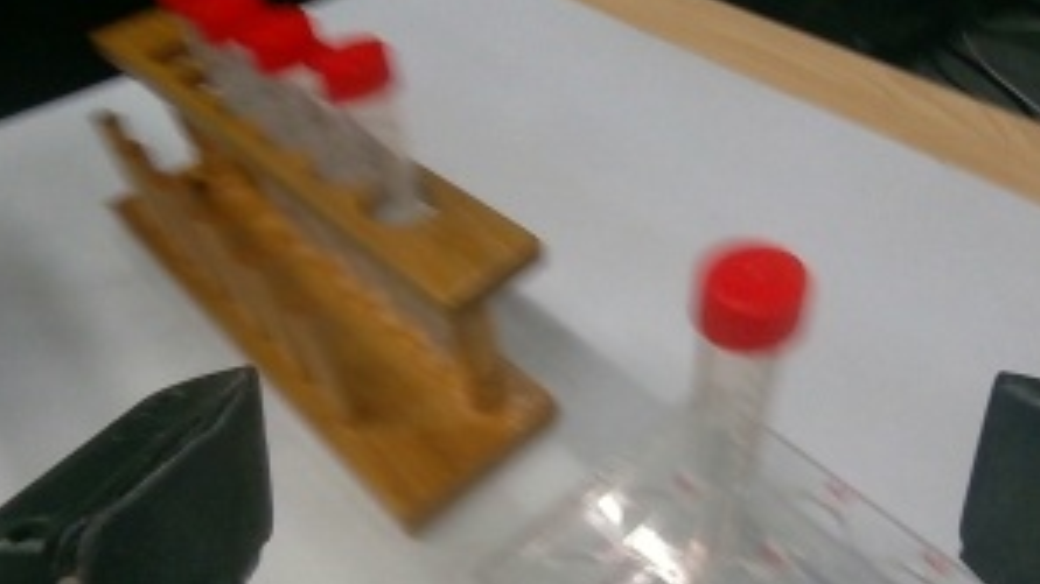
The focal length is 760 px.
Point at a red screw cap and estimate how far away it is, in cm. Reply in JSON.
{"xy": [278, 36], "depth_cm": 20.8}
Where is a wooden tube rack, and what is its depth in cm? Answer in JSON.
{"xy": [344, 298], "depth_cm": 30.6}
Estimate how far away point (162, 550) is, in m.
0.067
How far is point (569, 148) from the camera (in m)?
0.393
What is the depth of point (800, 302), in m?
0.137
